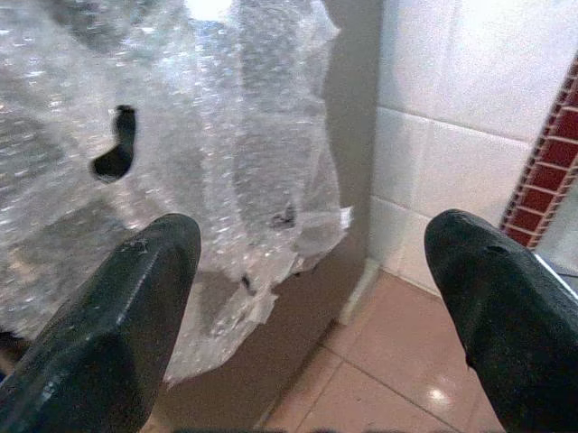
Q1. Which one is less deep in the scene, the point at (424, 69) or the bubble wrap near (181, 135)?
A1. The bubble wrap near (181, 135) is the nearer one.

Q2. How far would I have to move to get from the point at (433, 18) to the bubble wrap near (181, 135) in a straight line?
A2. Approximately 55.6 centimeters.

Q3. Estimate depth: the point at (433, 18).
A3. 59.7 centimeters.

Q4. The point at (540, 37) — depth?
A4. 52.6 centimeters or so.

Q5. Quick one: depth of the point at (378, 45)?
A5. Maybe 60.5 centimeters.

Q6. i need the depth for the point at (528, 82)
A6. I'd estimate 56.6 centimeters.

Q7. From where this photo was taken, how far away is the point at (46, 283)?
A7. Looks like 23.4 centimeters.

